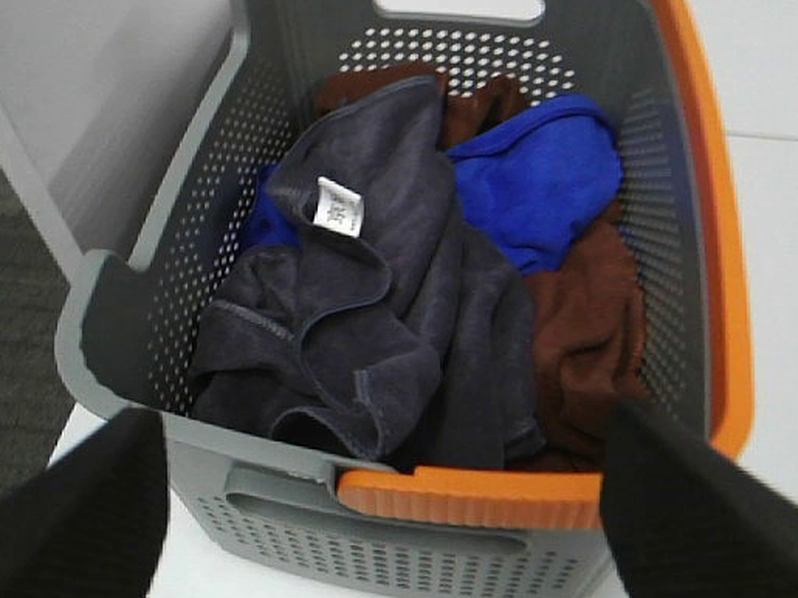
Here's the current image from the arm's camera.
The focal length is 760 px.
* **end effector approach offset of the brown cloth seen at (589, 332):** 26.6 cm
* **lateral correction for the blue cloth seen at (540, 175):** Right
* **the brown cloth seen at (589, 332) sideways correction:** Right by 11.4 cm
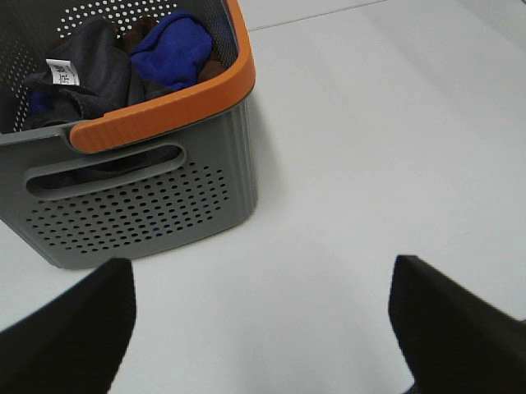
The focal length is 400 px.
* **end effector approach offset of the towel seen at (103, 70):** 40.6 cm
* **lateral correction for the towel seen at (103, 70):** Left
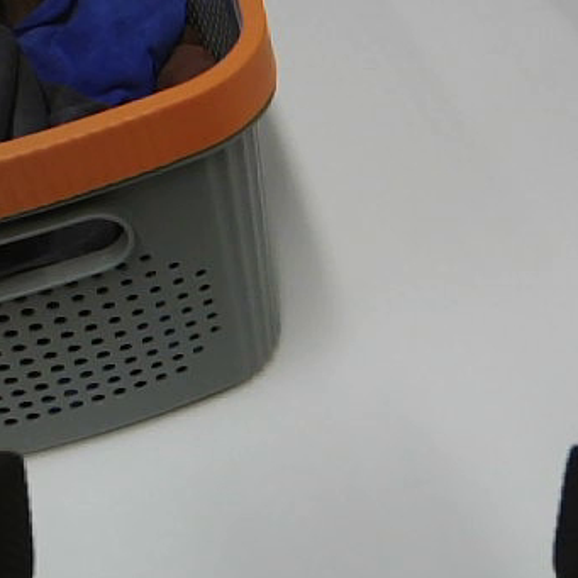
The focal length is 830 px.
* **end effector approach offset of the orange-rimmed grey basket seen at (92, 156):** 18.1 cm
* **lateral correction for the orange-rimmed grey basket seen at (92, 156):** Left
